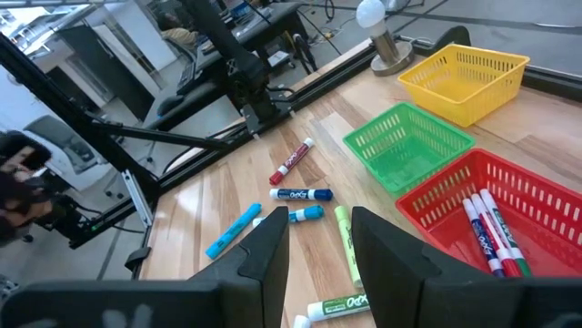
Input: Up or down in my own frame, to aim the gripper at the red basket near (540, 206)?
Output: Down
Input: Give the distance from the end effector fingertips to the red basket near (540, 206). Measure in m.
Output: 0.279 m
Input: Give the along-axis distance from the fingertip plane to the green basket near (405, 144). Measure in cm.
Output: 35.1 cm
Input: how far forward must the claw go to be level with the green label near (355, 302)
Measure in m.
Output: 0.141 m
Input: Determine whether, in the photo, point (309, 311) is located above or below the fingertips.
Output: Below
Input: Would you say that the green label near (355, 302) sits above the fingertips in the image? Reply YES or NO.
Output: NO
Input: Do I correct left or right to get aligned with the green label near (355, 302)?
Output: Right
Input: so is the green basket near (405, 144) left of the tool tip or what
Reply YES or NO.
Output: NO
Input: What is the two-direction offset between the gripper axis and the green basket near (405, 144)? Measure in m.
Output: 0.167 m to the right, 0.076 m down
